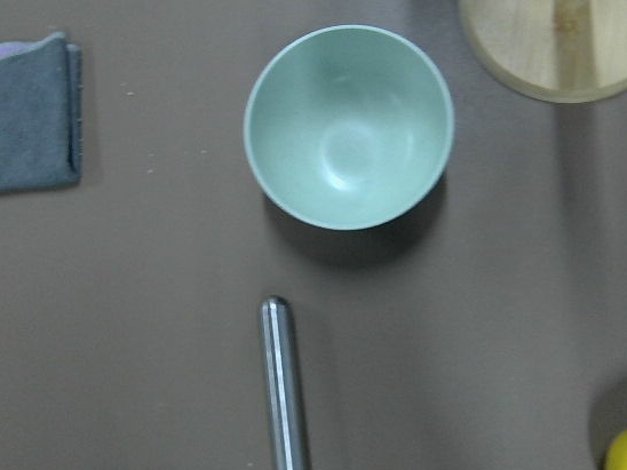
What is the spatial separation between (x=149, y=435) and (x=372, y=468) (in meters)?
0.168

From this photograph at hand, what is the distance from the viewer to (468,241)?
0.369m

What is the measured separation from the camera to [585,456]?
0.341 meters

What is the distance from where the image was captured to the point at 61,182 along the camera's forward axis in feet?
1.423

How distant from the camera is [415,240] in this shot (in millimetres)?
377

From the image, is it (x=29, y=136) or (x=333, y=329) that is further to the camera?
(x=29, y=136)

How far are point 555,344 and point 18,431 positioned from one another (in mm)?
410

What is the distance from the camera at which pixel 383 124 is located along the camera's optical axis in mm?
383

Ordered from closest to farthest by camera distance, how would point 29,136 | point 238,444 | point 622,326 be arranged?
1. point 622,326
2. point 238,444
3. point 29,136

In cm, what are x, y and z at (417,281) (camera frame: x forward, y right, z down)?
(37.4, 7.4, 3.3)

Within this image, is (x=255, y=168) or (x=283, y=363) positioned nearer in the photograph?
(x=255, y=168)

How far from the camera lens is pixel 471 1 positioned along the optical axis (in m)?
0.374

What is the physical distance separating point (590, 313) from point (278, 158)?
0.237 meters

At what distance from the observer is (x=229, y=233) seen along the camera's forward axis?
406 mm

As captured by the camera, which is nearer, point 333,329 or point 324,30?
point 324,30

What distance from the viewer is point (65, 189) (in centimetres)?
43.8

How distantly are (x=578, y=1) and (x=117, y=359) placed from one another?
0.422 metres

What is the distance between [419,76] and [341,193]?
0.319 ft

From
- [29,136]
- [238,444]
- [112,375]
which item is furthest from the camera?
[29,136]

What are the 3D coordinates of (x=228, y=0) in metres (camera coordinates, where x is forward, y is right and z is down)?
(0.424, -0.068, -0.188)

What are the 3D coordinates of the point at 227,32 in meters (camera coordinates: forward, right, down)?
(0.422, -0.069, -0.161)

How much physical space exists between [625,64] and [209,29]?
308 mm

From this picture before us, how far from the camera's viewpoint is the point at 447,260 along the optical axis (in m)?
0.371
